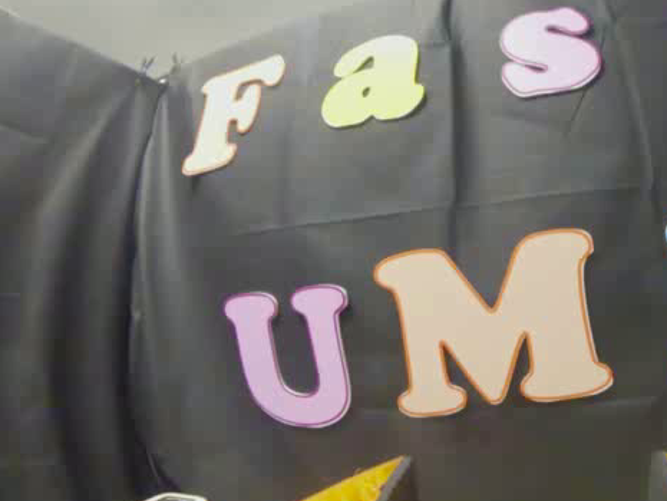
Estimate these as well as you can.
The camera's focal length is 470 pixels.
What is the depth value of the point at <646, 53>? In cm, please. 64
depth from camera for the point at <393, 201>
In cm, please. 82
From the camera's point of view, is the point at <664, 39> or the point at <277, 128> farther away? point at <277, 128>
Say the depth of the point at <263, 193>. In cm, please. 98
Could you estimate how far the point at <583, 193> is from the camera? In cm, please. 66
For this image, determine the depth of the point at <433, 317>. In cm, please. 74
